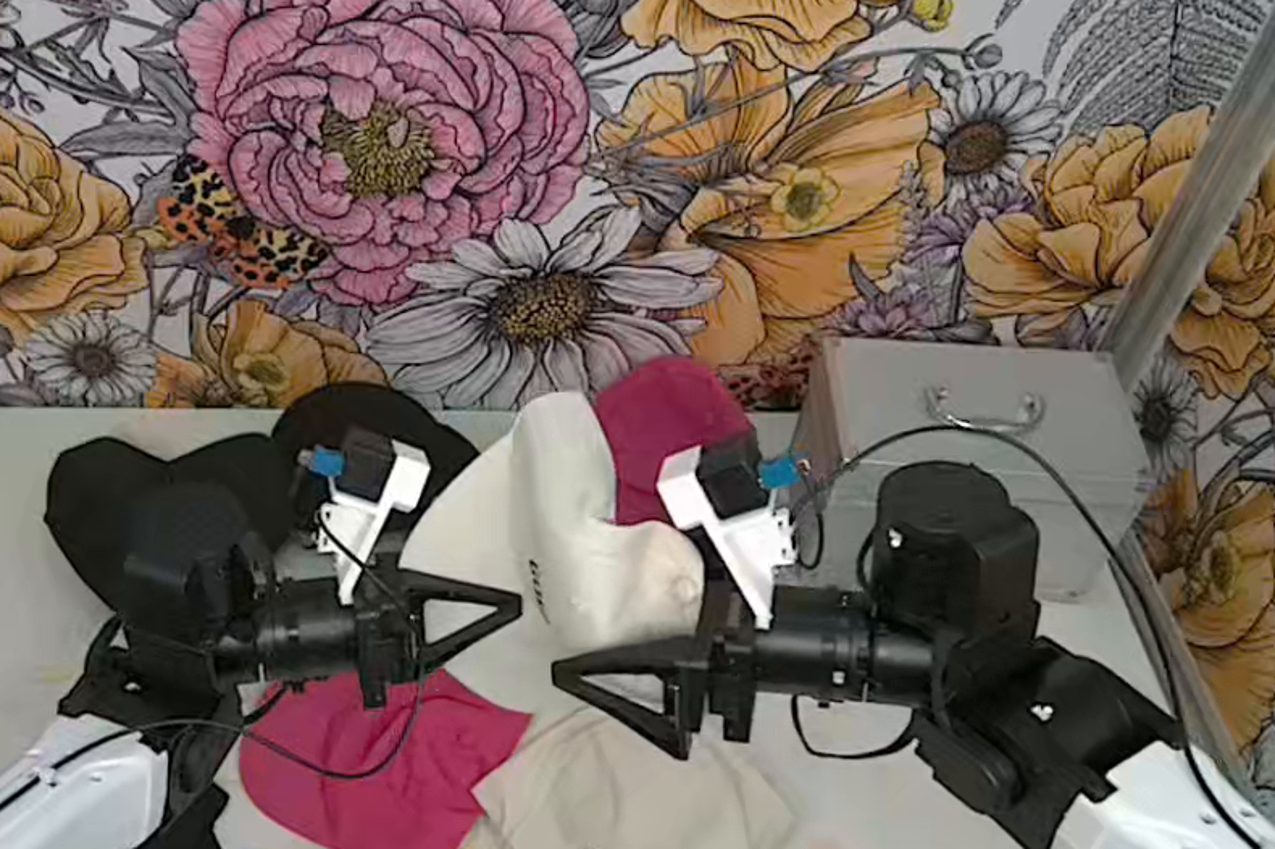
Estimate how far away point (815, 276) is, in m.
1.143
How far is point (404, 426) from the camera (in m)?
1.244
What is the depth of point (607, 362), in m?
1.228
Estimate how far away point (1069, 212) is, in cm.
109.6
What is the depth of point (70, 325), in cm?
118.6
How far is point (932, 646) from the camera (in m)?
0.568
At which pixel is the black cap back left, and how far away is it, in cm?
(91, 493), 112.3 cm
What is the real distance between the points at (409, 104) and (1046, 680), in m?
0.689
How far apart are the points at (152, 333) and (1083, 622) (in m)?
0.907
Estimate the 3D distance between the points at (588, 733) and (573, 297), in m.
0.451
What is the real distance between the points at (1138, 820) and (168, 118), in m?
0.868
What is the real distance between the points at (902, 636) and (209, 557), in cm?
34.8
